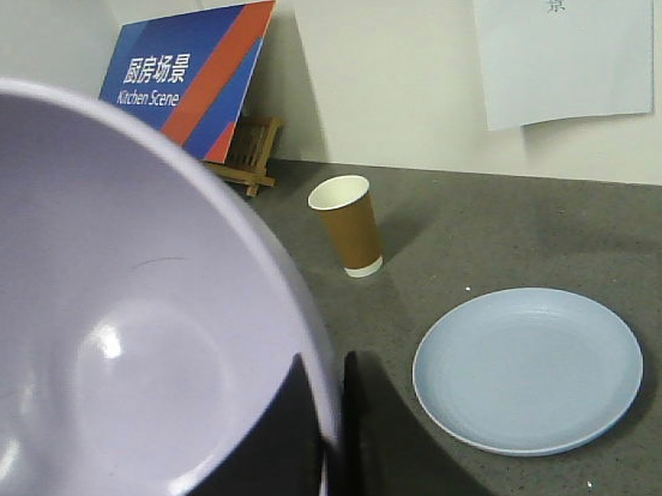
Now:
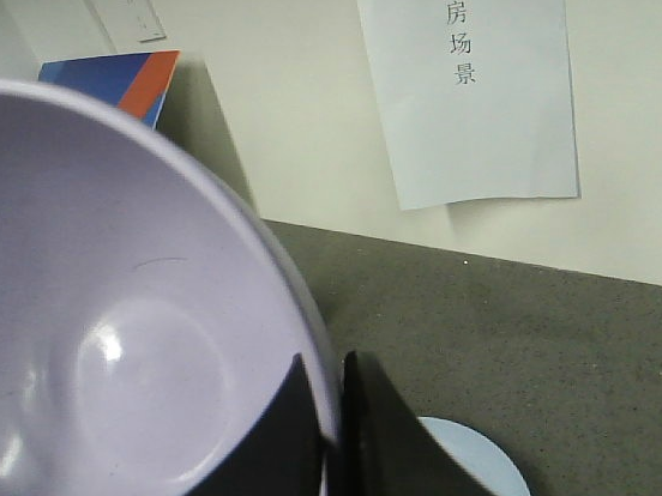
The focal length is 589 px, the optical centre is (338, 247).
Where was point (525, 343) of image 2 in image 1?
[606, 239]
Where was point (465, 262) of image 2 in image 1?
[537, 186]
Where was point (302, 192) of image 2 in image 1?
[379, 132]
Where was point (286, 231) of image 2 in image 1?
[358, 172]
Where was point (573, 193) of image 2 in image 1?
[648, 109]
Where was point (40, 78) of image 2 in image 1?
[119, 41]
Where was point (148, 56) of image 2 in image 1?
[241, 8]
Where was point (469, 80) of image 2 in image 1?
[559, 8]
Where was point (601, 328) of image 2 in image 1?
out of view
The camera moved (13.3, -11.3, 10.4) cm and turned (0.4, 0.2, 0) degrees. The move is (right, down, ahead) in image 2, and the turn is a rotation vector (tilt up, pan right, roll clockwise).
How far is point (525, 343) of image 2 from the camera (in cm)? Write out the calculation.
Match in image 1: (606, 239)
Lens distortion: small
Without the rotation = (606, 239) rotated by (-0.4, -0.2, 0) degrees = (604, 243)
Disparity in y = 243 - 343 = -100 px
Pixels from centre = 243 - 247 = -4 px
Depth = (focal length * move down - pixels from centre * move ahead) / disparity = (589 * (-11.3) - (-4) * 10.4) / (-100) = (-6655.7 - (-41.6)) / (-100) = -6614.1 / (-100) = 66.1 cm
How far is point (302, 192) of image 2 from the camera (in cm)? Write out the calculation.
Match in image 1: (379, 132)
Lens distortion: small
Without the rotation = (379, 132) rotated by (-0.4, -0.2, 0) degrees = (377, 136)
Disparity in x = 377 - 302 = 75 px
Pixels from centre = 377 - 338 = 39 px
Depth = (focal length * move right - pixels from centre * move ahead) / disparity = (589 * 13.3 - 39 * 10.4) / 75 = (7833.7 - 405.6) / 75 = 7428.1 / 75 = 99.0 cm
